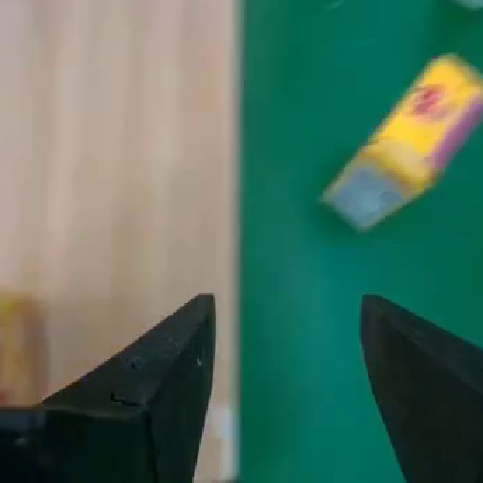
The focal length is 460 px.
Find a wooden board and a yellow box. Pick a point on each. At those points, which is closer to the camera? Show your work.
Wooden board: pixel (86, 197), depth ≈ 30.7 cm
Yellow box: pixel (392, 171), depth ≈ 25.9 cm
Comparison: 25.9 < 30.7
Closer to the camera: yellow box
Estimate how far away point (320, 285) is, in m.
0.357
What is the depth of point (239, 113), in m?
0.374
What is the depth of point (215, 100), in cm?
32.8
